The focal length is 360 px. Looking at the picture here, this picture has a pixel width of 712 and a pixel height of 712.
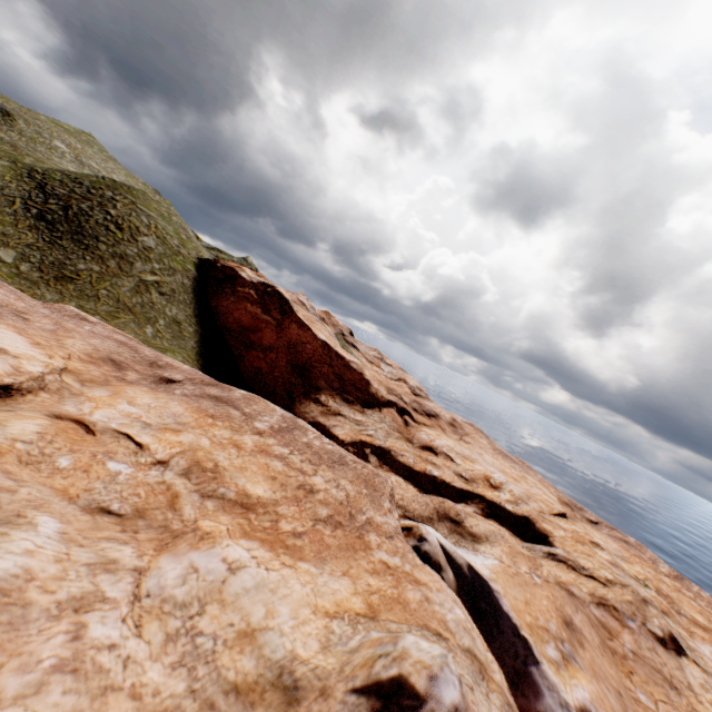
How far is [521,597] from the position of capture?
16172mm

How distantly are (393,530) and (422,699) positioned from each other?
26.7 feet

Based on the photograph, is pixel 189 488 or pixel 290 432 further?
pixel 290 432

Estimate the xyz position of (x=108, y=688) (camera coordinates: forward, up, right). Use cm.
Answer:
(768, -716, -534)

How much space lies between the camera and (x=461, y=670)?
9797mm

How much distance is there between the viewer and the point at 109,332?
2244cm

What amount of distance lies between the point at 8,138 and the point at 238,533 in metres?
58.5

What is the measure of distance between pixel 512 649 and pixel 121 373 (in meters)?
22.5

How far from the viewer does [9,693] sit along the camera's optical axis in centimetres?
668

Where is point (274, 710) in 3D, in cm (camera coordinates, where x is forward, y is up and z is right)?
(832, -828, -191)

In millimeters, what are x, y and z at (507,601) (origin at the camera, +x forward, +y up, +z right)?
(15508, -10686, 6615)

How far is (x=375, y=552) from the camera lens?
1479 centimetres

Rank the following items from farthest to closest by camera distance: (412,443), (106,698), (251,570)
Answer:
(412,443) > (251,570) > (106,698)

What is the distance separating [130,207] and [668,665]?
52174mm

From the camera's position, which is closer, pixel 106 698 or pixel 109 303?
pixel 106 698

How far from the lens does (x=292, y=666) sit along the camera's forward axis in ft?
29.9

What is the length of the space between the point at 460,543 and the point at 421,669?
1088 centimetres

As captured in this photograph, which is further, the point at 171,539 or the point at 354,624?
the point at 171,539

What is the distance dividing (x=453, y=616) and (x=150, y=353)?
2134cm

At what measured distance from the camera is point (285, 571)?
40.8 feet

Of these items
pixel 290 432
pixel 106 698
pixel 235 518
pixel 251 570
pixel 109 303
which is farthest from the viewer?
pixel 109 303

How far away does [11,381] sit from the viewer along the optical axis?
14570 millimetres

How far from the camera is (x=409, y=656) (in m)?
9.02
